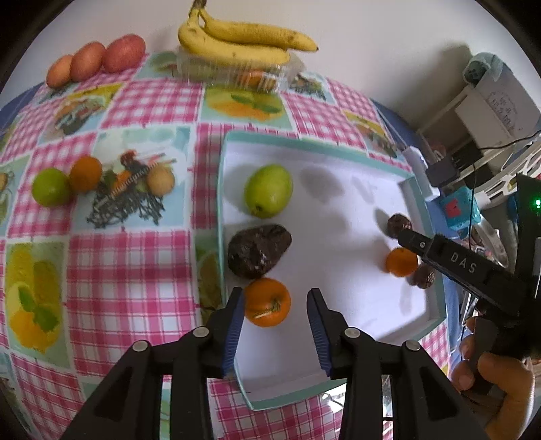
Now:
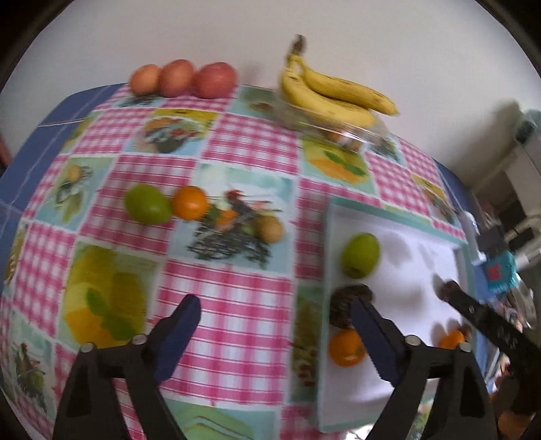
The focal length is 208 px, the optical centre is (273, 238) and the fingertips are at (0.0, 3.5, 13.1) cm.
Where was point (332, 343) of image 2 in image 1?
[243, 299]
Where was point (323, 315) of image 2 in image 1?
[221, 264]
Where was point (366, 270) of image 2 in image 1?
[275, 207]
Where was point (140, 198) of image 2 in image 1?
[42, 183]
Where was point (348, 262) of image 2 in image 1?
[250, 199]
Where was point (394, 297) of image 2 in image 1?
[323, 236]
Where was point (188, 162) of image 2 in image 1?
[89, 137]
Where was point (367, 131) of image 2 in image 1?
[280, 68]
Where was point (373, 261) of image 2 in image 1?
[283, 195]
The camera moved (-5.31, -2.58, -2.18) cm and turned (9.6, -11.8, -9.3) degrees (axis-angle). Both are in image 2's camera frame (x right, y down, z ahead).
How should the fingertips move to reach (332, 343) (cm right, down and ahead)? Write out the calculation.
Same point in image 1: (243, 299)
Lens distortion: too large to triangulate
Depth ≈ 15.9 cm
Right of the camera ≈ 5.0 cm
Down from the camera ≈ 9.1 cm
Offset = (right, down, depth) − fingertips = (5.0, 9.1, 15.9) − (0.0, 3.5, 13.1) = (5.0, 5.6, 2.8) cm
Between the fingers? no
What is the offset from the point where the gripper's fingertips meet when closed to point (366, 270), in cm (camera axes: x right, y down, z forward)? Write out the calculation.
Same point in image 1: (275, 207)
Lens distortion: too large to triangulate
Depth ≈ 17.9 cm
Right of the camera ≈ 8.6 cm
Down from the camera ≈ 3.0 cm
Offset = (right, down, depth) − fingertips = (8.6, 3.0, 17.9) − (0.0, 3.5, 13.1) = (8.6, -0.5, 4.8) cm
Between the fingers? no
